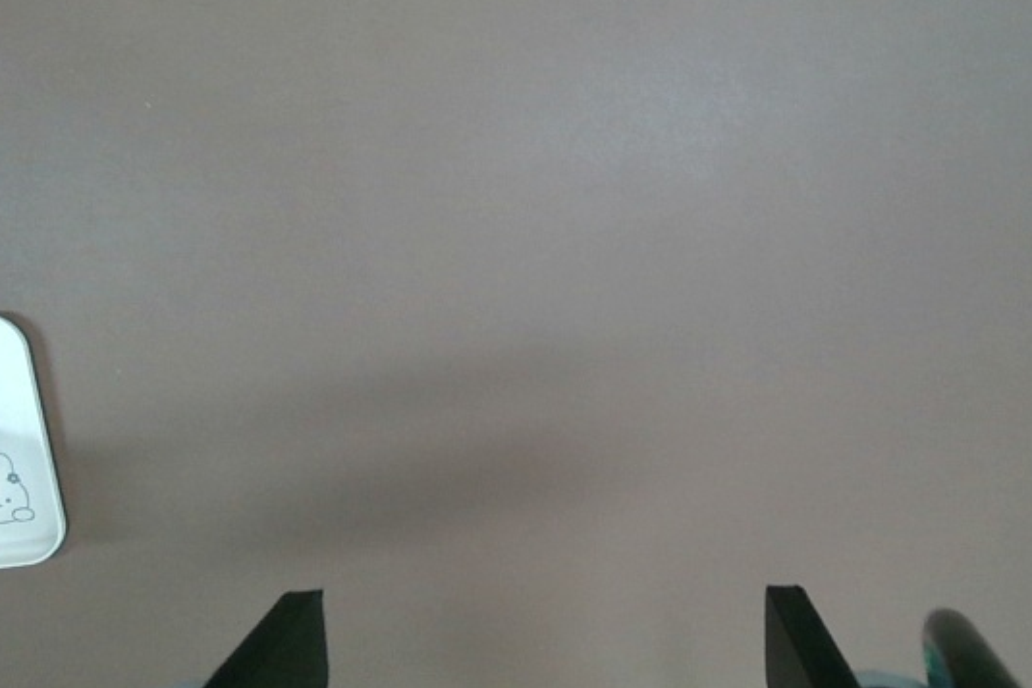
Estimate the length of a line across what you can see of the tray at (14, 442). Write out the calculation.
Real size ≈ 20.9 cm
Edge pixels: (20, 328), (20, 565)
Apparent size = 565 - 328 = 237 px
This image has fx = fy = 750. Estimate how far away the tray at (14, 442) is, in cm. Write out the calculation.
Depth = focal length * real size / apparent size = 750 * 20.9 / 237 = 66.1 cm
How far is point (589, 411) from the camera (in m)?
0.646
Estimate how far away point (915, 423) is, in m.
0.657
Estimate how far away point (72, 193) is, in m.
0.605
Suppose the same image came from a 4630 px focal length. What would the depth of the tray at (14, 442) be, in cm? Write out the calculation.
Depth = focal length * real size / apparent size = 4630 * 20.9 / 237 = 408.3 cm
